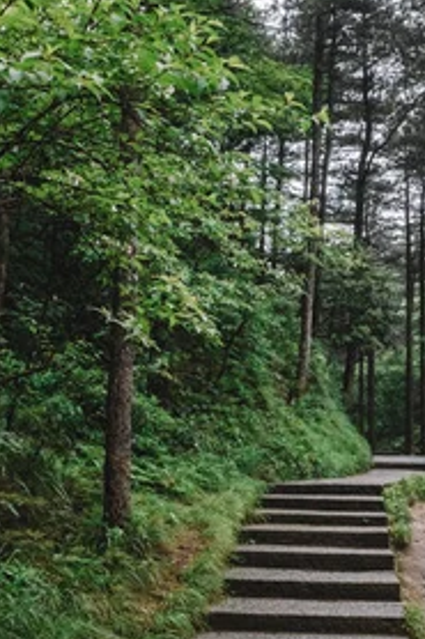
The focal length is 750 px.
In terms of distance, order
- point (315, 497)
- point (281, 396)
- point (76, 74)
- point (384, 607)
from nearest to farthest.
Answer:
point (76, 74) < point (384, 607) < point (315, 497) < point (281, 396)

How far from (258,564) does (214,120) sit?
5.27 meters

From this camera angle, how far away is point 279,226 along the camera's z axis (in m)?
8.98

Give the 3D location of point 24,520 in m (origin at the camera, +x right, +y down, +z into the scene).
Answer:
(-1.64, 1.74, 6.46)

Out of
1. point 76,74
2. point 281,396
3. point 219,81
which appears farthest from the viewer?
point 281,396

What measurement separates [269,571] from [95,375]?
3210 millimetres

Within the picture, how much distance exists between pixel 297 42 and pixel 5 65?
1760 centimetres

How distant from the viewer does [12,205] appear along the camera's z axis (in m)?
3.80

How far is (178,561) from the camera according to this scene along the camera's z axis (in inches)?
284

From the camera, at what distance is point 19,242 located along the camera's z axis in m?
12.4

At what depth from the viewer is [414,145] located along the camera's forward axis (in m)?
22.7

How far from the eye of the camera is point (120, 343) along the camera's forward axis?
23.2ft

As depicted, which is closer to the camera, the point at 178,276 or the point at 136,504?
the point at 178,276

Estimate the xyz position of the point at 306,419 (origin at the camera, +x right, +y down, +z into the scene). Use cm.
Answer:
(188, 201, 1528)

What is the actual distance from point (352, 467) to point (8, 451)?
9.27 metres

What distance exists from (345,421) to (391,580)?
10.7 meters

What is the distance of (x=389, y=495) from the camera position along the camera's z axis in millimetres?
12106

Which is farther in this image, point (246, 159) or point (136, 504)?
point (136, 504)

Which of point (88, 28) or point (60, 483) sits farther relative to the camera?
point (60, 483)

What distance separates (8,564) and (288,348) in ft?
40.8

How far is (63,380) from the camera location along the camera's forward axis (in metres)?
8.86

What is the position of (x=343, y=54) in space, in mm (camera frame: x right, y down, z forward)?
(3430, -7006, 19794)

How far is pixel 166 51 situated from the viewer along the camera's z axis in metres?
3.13
